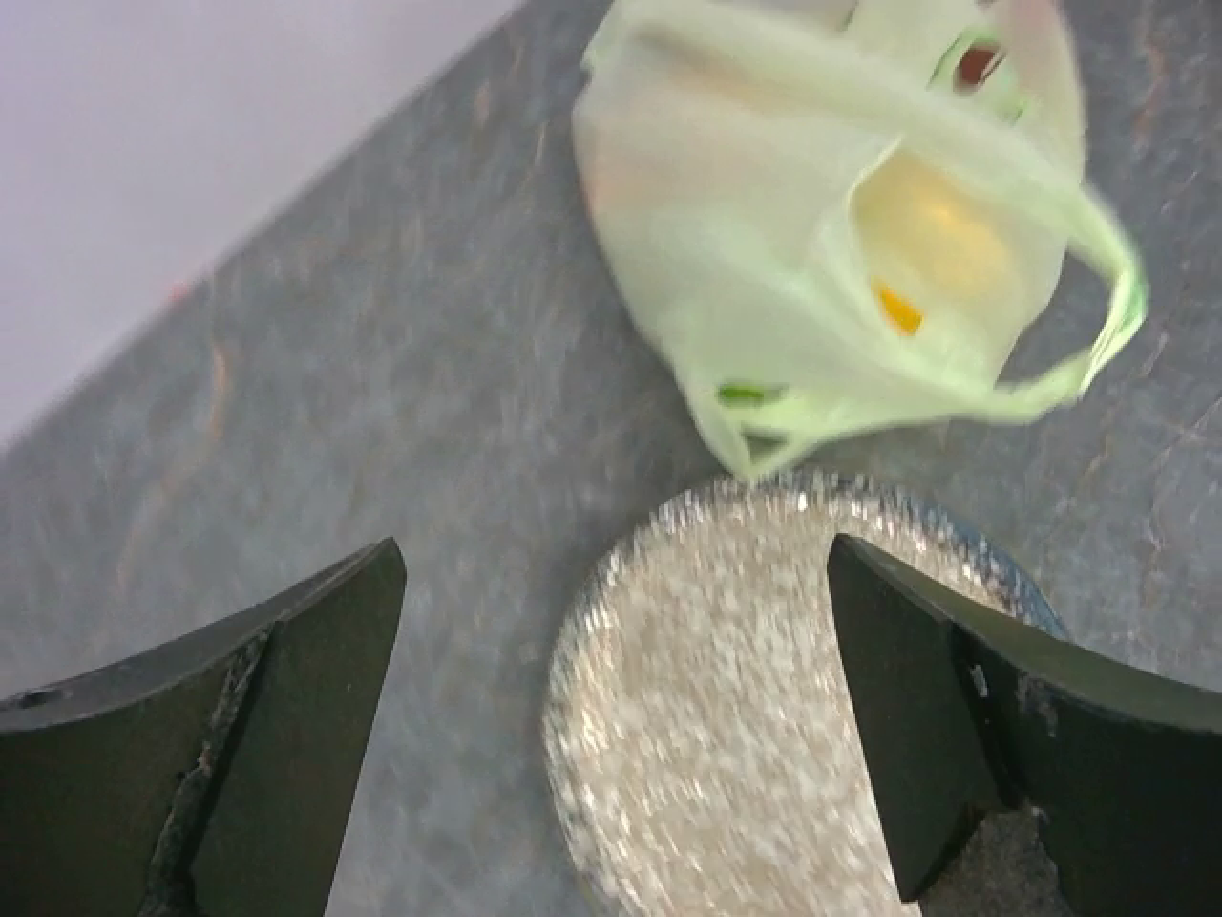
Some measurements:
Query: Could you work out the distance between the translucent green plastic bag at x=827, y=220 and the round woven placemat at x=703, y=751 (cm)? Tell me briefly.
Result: 26.5 centimeters
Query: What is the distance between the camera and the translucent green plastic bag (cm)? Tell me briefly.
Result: Looks like 27.8 centimeters.
